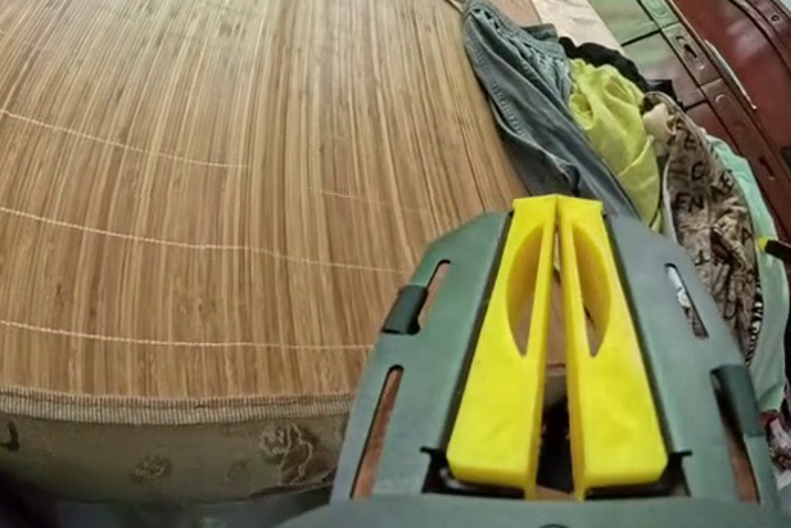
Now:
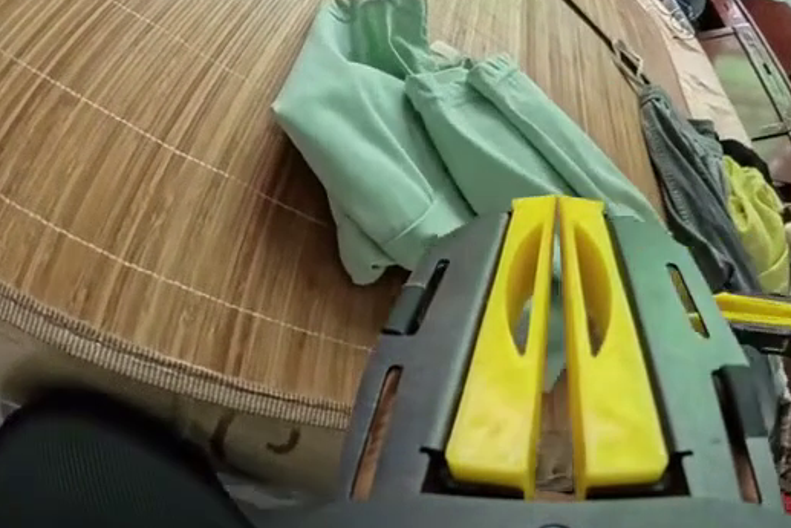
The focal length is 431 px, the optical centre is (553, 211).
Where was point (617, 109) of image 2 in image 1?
[427, 29]
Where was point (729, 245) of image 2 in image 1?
[571, 147]
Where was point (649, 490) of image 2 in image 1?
on the gripper
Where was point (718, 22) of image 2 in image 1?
out of view
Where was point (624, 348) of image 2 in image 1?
moved
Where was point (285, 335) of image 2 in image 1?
out of view
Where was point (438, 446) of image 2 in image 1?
on the gripper
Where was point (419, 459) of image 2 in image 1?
on the gripper
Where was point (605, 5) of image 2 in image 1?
out of view
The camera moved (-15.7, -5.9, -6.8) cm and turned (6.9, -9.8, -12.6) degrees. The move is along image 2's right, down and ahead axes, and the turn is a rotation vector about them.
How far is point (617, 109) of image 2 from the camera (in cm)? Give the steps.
Match in image 1: (427, 29)
Lens distortion: too large to triangulate
Estimated depth ≈ 81.7 cm
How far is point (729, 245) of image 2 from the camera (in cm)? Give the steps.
Match in image 1: (571, 147)
Lens distortion: too large to triangulate
Estimated depth ≈ 73.0 cm
